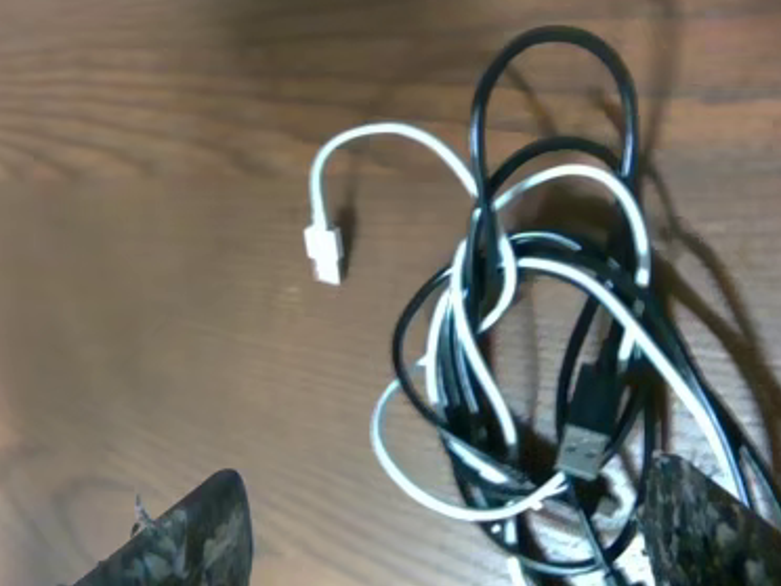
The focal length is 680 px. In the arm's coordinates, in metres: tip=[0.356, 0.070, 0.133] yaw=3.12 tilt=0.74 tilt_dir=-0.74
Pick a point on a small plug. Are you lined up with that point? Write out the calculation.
Small plug: pixel (322, 236)
Spot straight below the gripper: (692, 412)
Gap right in the image ≈ -0.147 m
Gap up in the image ≈ 0.062 m
Image right, in the arm's axes = (cos(yaw), sin(yaw)) = (cos(3.12), sin(3.12)) = (-1.000, 0.022)
Image up, in the arm's axes = (-sin(yaw), cos(yaw)) = (-0.022, -1.000)
Move = gap right × image right + gap up × image up = -0.147 × (-1.000, 0.022) + 0.062 × (-0.022, -1.000) = (0.146, -0.065) m
New position = tip + move = (0.356, 0.070) + (0.146, -0.065) = (0.502, 0.005) m
Length of the move = √(0.146² + (-0.065)²) = 0.160 m
Lined up (within 0.02 m)? 0.160 ≥ 0.02, so no
